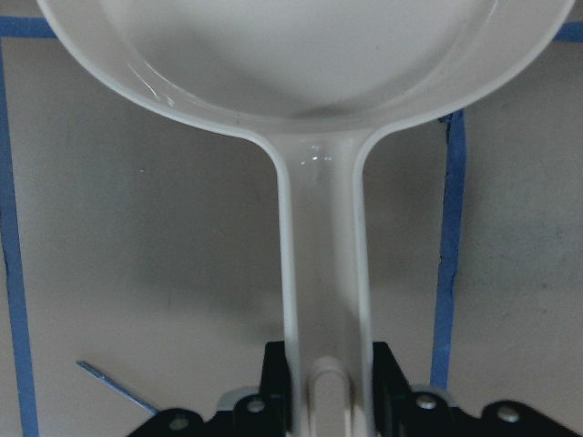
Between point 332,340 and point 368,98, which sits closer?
point 332,340

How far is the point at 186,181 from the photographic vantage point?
223 mm

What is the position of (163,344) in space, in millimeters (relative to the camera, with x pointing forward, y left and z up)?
(237, 73, -70)

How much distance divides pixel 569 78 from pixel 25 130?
28.1 cm

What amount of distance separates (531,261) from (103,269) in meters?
0.23

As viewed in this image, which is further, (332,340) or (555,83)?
(555,83)

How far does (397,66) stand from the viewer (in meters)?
0.21

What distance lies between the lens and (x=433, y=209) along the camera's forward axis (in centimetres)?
22.4

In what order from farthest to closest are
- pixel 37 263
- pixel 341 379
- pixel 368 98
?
pixel 37 263 → pixel 368 98 → pixel 341 379

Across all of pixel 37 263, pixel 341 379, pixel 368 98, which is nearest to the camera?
pixel 341 379

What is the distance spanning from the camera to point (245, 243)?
0.23 meters

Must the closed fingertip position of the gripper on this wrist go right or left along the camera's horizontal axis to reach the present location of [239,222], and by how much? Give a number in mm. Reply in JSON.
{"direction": "left", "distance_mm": 42}

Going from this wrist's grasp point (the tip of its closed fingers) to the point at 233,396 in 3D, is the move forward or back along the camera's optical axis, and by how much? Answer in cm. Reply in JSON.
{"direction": "back", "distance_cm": 4.0}

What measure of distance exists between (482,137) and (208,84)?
14.2 centimetres

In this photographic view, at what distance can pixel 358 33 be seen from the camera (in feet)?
0.68

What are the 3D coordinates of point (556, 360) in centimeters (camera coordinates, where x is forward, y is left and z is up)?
(23.7, -14.8, -7.9)

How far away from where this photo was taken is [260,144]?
0.15 metres

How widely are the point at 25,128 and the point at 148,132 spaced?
0.213ft

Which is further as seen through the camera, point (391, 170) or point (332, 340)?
point (391, 170)

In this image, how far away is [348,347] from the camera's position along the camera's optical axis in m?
0.15

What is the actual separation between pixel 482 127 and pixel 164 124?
16.4cm

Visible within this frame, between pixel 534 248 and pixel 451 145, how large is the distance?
73mm

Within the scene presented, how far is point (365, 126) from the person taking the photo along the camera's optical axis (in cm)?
18.9

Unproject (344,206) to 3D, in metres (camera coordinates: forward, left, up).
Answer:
(0.156, -0.019, 0.005)

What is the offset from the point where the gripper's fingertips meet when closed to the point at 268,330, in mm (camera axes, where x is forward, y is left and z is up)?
(75, 27, -4)

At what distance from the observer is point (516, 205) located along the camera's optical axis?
224 mm

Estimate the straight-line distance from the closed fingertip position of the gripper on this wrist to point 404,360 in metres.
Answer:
0.10
